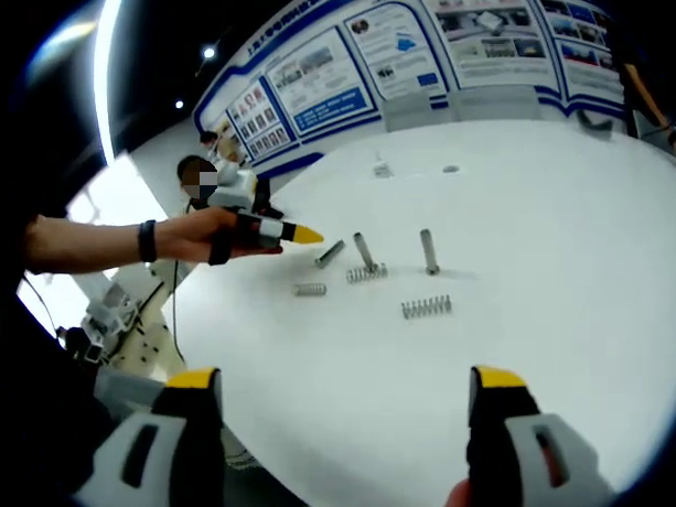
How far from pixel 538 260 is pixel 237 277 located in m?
0.53

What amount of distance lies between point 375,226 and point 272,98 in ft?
9.67

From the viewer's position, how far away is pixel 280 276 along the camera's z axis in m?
0.39

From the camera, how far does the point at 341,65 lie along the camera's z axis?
68.78 inches

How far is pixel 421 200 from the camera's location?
1.298ft

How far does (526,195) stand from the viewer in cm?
28.0

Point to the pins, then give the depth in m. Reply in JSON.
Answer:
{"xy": [365, 254], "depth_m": 0.291}

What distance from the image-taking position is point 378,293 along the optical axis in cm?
27.0

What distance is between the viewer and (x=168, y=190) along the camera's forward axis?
330.5 centimetres

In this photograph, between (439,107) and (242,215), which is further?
(439,107)

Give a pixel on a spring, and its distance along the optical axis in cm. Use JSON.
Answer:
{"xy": [427, 308], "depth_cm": 21.5}

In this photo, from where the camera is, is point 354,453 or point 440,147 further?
point 440,147

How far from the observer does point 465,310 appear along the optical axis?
200 millimetres

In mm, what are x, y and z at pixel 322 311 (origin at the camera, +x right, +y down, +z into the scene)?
(-20, 73, 286)

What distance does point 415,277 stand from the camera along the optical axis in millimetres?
265

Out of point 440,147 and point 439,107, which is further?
point 439,107

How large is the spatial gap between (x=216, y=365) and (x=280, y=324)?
0.12 metres

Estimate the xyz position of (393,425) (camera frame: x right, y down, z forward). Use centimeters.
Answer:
(4.3, 13.9, 14.5)

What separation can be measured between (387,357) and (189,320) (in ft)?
1.44
